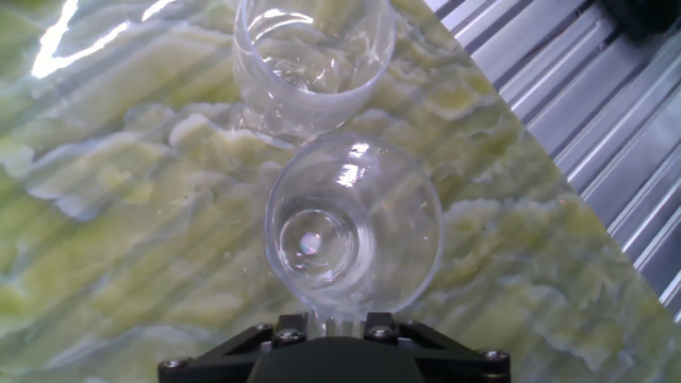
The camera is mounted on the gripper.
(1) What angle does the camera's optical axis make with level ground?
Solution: 73 degrees.
